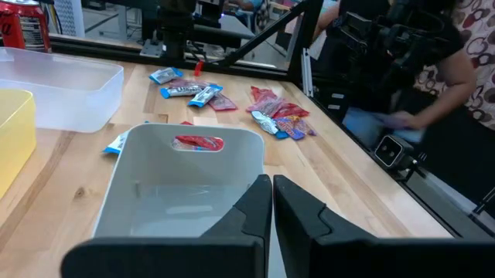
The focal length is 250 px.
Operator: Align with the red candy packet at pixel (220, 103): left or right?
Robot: left
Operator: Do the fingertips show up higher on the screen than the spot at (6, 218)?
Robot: yes
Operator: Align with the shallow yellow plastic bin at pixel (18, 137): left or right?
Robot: left
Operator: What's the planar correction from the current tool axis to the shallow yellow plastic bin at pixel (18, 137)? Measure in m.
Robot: left: 0.250 m; down: 0.029 m
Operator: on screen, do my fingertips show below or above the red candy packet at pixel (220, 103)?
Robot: below
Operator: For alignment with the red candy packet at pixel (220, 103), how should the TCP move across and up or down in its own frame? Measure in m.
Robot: left: 0.072 m; down: 0.050 m
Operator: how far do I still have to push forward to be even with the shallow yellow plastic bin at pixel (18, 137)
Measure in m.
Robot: roughly 0.145 m
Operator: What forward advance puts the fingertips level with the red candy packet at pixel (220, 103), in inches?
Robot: roughly 16.7 in
